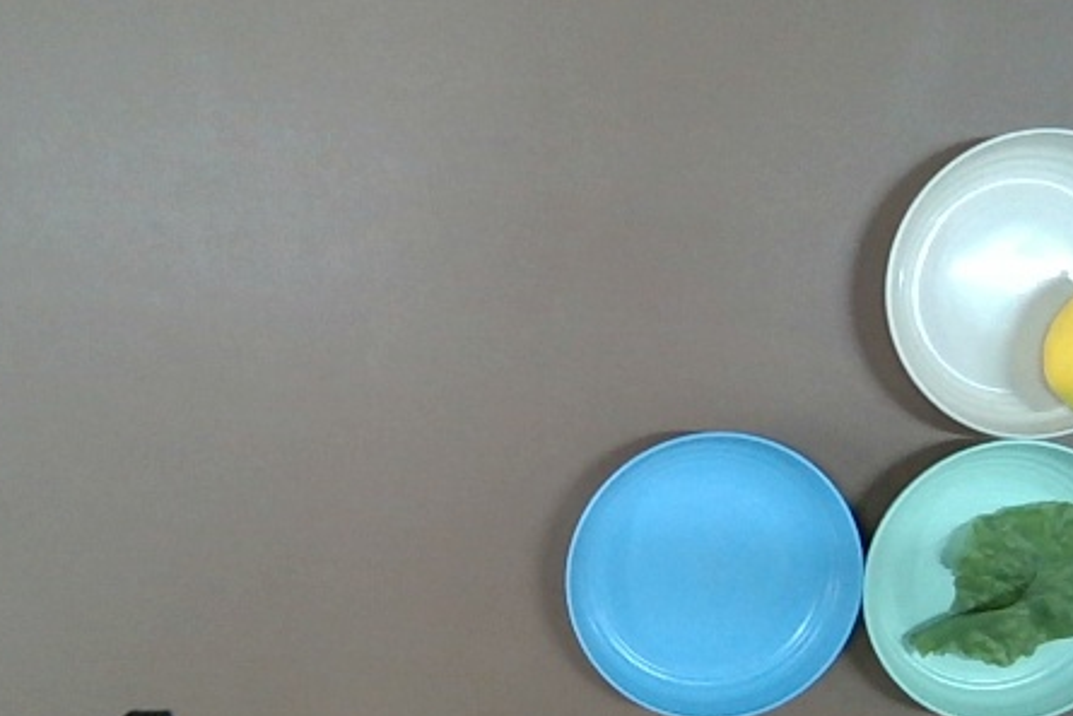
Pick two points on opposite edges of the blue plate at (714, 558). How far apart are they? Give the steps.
Real size ≈ 19.7 cm
Edges: (567, 576), (862, 576)
Size in the image = 862 - 567 = 295 px
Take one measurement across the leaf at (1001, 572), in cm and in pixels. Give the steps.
Real size ≈ 9.8 cm
Edges: (979, 517), (1033, 651)
Size in the image = √((1033 - 979)² + (651 - 517)²) = 144 px
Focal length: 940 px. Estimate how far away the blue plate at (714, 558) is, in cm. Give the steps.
Distance = focal length × real size / size in the image = 940 × 19.7 / 295 = 62.8 cm
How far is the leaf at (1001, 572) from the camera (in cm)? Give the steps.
Distance = focal length × real size / size in the image = 940 × 9.8 / 144 = 64.0 cm
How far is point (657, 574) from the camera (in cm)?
63.8
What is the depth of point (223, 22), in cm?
59.7
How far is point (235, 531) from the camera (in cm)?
63.8
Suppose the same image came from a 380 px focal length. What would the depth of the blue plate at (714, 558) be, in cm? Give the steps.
Distance = focal length × real size / size in the image = 380 × 19.7 / 295 = 25.4 cm
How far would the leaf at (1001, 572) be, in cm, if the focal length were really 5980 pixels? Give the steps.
Distance = focal length × real size / size in the image = 5980 × 9.8 / 144 = 407.0 cm
